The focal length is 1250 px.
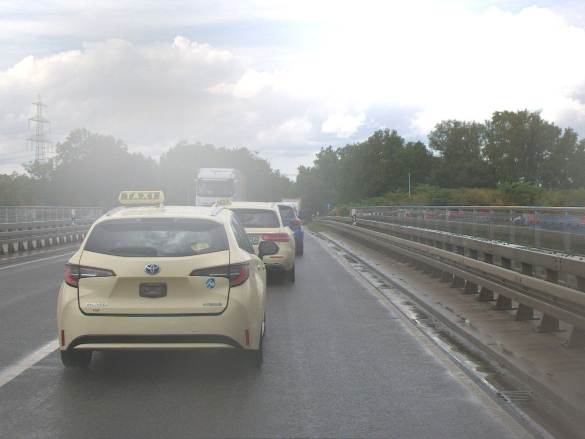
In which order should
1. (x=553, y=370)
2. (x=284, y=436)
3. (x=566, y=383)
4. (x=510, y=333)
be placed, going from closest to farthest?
1. (x=284, y=436)
2. (x=566, y=383)
3. (x=553, y=370)
4. (x=510, y=333)

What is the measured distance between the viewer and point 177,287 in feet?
32.7

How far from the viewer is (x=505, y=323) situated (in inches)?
562

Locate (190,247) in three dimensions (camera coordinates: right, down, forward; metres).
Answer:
(-0.97, 0.26, 11.89)

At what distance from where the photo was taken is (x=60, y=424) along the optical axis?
8.38 m

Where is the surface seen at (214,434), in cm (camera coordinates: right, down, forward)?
(-50, 138, 808)

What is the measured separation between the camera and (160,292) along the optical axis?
32.9ft

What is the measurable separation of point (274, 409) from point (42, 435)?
5.97ft

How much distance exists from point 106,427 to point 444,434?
223 centimetres

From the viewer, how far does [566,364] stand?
1095cm

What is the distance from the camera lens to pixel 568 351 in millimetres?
11605

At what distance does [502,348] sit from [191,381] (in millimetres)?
3473

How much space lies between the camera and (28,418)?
896 cm

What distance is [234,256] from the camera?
401 inches

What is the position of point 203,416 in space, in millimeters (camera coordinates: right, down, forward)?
(-612, 1354, 8667)

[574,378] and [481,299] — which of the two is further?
[481,299]

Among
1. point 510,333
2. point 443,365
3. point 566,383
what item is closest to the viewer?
point 566,383

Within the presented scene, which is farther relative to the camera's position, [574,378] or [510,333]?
[510,333]

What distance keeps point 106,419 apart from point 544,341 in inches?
217

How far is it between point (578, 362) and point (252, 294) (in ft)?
9.77

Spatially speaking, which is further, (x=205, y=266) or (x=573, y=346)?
(x=573, y=346)

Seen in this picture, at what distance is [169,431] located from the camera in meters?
8.13

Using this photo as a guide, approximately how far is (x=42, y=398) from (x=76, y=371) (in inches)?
38.4
